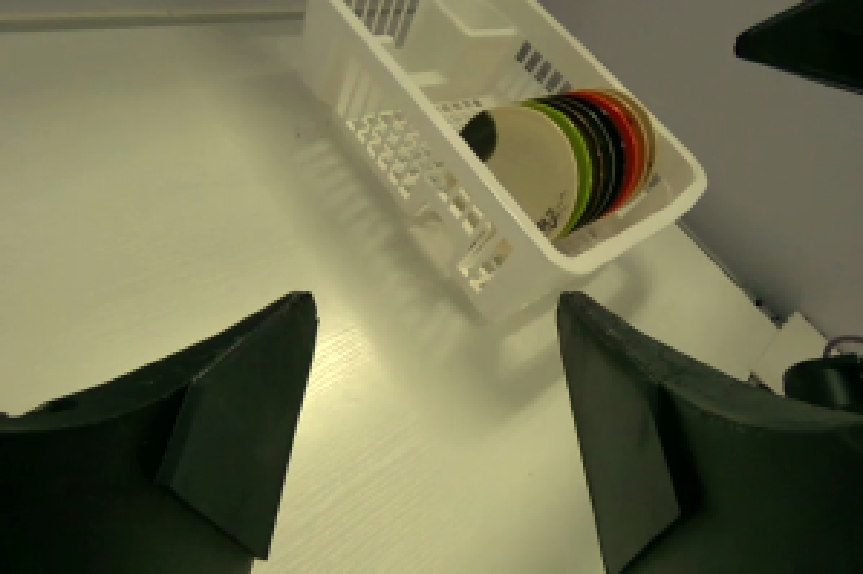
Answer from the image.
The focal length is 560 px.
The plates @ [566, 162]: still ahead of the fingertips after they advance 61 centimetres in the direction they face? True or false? false
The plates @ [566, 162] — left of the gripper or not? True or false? false
